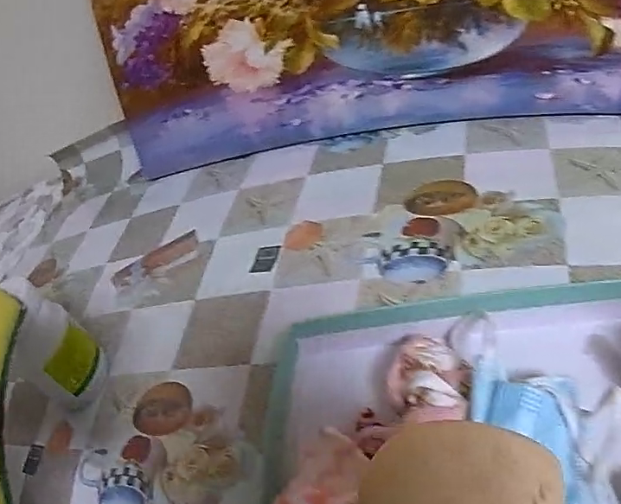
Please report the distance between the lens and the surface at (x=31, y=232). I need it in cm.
63.1 cm
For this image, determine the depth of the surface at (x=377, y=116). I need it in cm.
46.0 cm
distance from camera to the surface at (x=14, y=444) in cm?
38.0 cm
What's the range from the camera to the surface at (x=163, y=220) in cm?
49.8 cm
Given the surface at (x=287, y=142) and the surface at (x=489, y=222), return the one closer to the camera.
The surface at (x=489, y=222)
